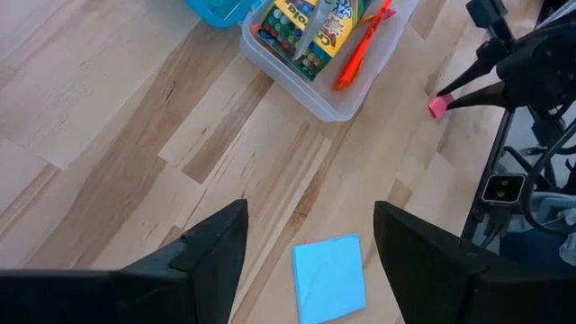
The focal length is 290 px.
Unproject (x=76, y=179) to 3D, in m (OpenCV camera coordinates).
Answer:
(-0.160, 0.011, 0.216)

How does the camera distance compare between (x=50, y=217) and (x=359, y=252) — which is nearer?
(x=50, y=217)

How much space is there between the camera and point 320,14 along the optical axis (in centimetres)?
27.1

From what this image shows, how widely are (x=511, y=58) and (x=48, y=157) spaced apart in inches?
17.05

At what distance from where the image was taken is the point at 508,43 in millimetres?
311

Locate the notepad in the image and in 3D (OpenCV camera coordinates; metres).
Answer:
(330, 276), at (0.041, 0.113, 0.294)

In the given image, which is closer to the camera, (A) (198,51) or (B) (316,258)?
(A) (198,51)

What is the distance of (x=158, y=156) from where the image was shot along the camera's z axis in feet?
0.79

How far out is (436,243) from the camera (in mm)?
72

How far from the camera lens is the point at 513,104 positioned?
0.33m

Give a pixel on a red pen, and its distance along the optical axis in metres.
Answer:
(361,49), 0.320 metres

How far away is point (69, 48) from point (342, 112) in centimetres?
23.8

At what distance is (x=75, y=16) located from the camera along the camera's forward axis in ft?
0.74

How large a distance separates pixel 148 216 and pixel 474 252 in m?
0.23

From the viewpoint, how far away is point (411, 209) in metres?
0.35

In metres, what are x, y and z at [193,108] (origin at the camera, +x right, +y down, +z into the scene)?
(-0.085, -0.050, 0.256)

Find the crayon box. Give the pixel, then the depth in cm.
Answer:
(337, 32), 27.8 cm

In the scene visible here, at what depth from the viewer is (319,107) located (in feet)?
0.90

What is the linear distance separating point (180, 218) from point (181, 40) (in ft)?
0.51

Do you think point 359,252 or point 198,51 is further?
point 359,252
